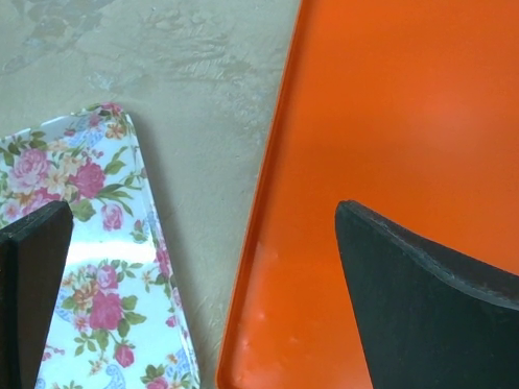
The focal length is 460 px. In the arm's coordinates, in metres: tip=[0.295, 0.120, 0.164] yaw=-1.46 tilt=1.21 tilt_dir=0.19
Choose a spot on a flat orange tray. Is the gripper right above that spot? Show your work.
Flat orange tray: pixel (466, 115)
Spot straight below the gripper: (251, 257)
Error right in the image ~ 0.142 m
Error up in the image ~ 0.088 m
Image right, in the arm's axes = (cos(yaw), sin(yaw)) = (cos(-1.46), sin(-1.46)) = (0.111, -0.994)
Image up, in the arm's axes = (-sin(yaw), cos(yaw)) = (0.994, 0.111)
Move = error right * image right + error up * image up = 0.142 * (0.111, -0.994) + 0.088 * (0.994, 0.111) = (0.103, -0.131) m
New position = tip + move = (0.295, 0.120) + (0.103, -0.131) = (0.398, -0.011) m
Distance to move = sqrt(0.103**2 + (-0.131)**2) = 0.167 m
Lined up (within 0.02 m)? 0.167 >= 0.02, so no
